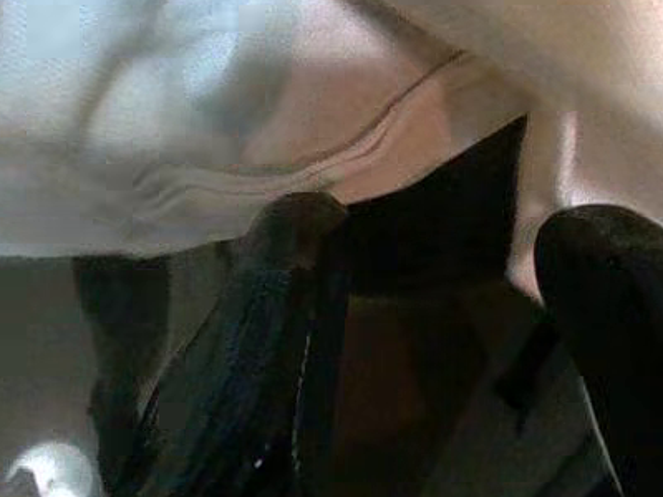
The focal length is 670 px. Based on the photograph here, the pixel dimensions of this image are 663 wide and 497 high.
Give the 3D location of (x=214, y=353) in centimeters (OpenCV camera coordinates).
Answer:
(-1.1, 1.0, 6.7)

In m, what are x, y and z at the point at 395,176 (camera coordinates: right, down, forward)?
(0.013, -0.015, 0.138)

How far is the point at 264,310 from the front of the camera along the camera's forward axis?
70 mm

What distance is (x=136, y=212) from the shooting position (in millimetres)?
140

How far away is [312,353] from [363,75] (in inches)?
2.58

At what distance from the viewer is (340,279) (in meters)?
0.084

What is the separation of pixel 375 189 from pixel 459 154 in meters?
0.022

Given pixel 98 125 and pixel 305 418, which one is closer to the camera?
pixel 305 418

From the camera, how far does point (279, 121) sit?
4.82 inches

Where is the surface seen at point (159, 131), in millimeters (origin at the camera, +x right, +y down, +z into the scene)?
(-30, -21, 120)

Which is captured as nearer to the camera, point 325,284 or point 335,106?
point 325,284

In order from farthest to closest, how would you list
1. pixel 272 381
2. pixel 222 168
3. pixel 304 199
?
pixel 222 168 > pixel 304 199 > pixel 272 381

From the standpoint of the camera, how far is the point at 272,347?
0.066m

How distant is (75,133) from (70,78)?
0.44 inches

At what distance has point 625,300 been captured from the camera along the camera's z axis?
0.242ft

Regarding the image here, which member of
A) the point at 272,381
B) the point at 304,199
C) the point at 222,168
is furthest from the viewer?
the point at 222,168

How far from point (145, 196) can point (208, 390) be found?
0.258ft

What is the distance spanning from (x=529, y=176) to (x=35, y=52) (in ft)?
0.292

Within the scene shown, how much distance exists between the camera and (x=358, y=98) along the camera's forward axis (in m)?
0.123

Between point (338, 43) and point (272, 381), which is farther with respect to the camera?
point (338, 43)

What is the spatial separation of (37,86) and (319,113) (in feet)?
0.155

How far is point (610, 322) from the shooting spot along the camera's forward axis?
7.7 centimetres

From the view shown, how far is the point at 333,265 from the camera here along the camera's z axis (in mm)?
82
